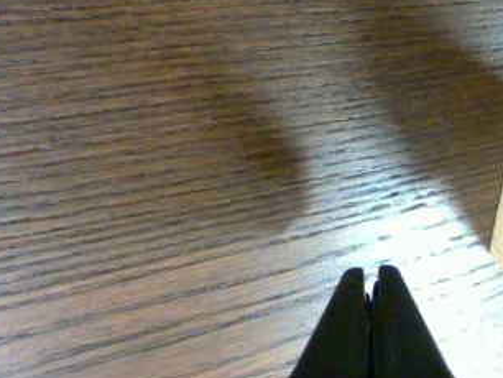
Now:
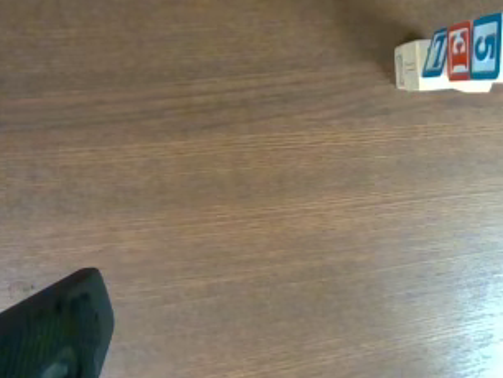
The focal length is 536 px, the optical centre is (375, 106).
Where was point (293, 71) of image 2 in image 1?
[161, 256]
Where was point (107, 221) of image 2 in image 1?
out of view
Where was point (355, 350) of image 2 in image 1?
out of view
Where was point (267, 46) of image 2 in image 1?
[40, 184]
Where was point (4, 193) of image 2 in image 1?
out of view
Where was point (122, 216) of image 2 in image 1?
out of view
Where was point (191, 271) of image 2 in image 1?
out of view
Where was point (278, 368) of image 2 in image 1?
out of view
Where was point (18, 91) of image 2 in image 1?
out of view
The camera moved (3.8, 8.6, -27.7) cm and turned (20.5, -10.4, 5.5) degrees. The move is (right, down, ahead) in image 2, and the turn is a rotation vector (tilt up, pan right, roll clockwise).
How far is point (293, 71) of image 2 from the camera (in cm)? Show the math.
Same point in image 1: (161, 256)
Lens distortion: small
Without the rotation = (161, 256) rotated by (-20.5, 10.4, -5.5) degrees = (266, 500)
Shift in y = 500 - 71 = 429 px
Pixels from centre = 500 - 106 = 394 px
Depth = (focal length * move down - pixels from centre * move ahead) / shift = (536 * 8.6 - 394 * (-27.7)) / 429 = (4609.6 - (-10913.8)) / 429 = 15523.4 / 429 = 36.2 cm
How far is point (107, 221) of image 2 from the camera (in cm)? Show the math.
Same point in image 1: out of view, so can't triangulate
Estimated depth ≈ 33.5 cm
